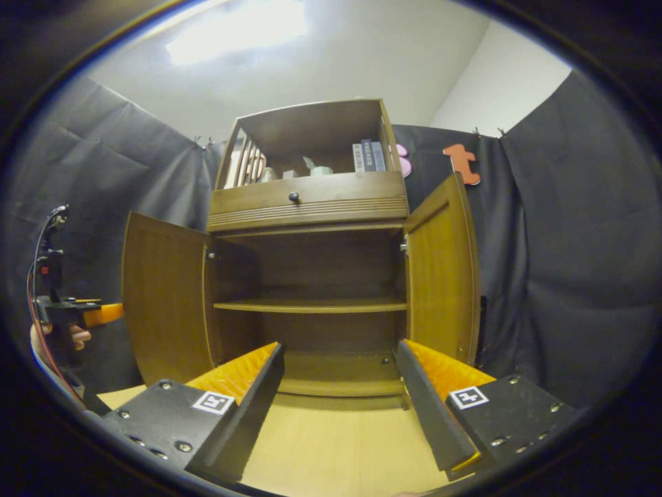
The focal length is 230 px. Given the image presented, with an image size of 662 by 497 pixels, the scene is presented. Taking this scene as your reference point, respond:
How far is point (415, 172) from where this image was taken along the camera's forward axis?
1.018 m

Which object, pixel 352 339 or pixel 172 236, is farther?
pixel 352 339

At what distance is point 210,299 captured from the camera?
1.797ft

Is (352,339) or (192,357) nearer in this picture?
(192,357)

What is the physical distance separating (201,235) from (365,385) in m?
0.689

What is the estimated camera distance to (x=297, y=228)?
0.564 m

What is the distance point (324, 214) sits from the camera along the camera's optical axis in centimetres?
55.0

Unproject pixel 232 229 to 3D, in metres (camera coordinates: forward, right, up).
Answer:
(0.570, -0.273, 0.061)

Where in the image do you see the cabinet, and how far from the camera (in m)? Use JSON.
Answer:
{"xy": [315, 262], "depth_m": 0.897}

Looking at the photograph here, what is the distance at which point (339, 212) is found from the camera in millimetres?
547

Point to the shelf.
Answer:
(312, 305)

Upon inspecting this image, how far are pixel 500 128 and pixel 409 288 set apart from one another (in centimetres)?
166.8

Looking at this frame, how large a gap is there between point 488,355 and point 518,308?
0.306 metres

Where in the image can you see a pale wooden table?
(336, 442)

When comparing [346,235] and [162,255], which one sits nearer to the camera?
[162,255]

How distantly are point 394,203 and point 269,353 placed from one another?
499 mm

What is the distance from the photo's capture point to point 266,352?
13.3 centimetres

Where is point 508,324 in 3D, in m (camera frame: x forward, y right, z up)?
(0.776, 0.883, -0.422)

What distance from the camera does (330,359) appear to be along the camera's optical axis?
75.3 centimetres

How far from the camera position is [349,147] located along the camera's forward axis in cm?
100.9
